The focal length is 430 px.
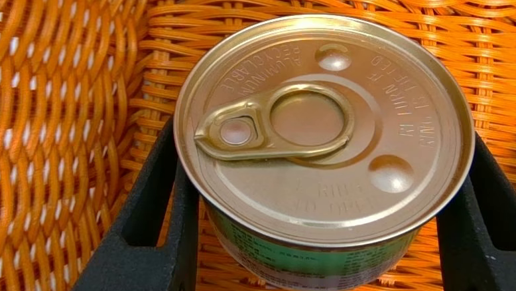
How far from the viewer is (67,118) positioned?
0.438 feet

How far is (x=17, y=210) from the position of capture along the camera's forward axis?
0.121m

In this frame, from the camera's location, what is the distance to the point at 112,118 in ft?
0.498

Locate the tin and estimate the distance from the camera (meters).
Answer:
[323,136], 0.105 meters

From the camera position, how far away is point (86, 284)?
0.084m

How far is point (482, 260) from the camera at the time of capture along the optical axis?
0.087 meters

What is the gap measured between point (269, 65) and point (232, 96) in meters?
0.014

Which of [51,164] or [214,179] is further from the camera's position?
[51,164]

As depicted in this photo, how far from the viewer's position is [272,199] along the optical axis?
0.098 metres

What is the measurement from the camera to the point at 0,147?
0.112 meters

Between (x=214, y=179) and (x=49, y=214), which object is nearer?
(x=214, y=179)

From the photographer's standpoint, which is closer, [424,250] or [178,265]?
[178,265]

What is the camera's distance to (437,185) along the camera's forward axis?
0.315 ft

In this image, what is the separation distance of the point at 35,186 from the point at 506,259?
0.396ft

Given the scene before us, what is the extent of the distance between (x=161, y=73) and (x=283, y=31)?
58 millimetres

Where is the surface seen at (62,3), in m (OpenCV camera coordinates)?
(-0.056, -0.041, 0.125)

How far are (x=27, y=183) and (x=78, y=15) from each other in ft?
0.169

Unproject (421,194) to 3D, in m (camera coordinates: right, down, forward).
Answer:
(0.037, 0.011, 0.096)
